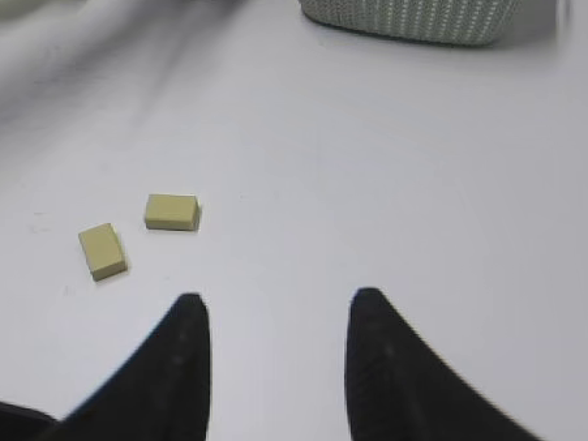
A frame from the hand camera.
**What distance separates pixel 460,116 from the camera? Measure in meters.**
0.457 m

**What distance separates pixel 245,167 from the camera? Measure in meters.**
0.433 m

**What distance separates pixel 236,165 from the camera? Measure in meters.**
0.434 m

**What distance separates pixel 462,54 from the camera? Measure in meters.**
0.498 m

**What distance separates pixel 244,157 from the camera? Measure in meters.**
0.439 m

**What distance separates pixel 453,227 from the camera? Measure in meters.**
0.400 m

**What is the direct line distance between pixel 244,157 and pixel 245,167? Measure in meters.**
0.010 m

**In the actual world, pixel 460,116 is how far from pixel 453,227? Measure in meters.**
0.099 m

